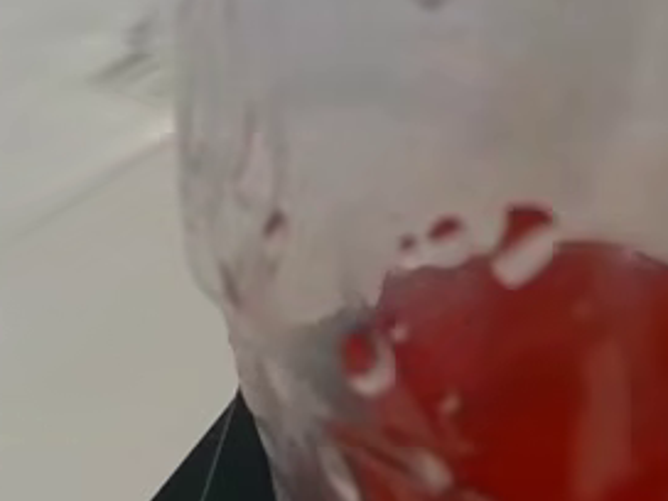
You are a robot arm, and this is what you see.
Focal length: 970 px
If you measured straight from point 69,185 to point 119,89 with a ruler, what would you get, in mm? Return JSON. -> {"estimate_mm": 63}
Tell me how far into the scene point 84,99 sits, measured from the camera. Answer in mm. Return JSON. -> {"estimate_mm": 381}
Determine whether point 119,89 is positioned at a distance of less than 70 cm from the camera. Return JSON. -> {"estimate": true}
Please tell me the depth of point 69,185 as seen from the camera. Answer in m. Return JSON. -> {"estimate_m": 0.329}
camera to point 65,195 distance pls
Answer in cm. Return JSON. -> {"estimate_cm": 32.5}
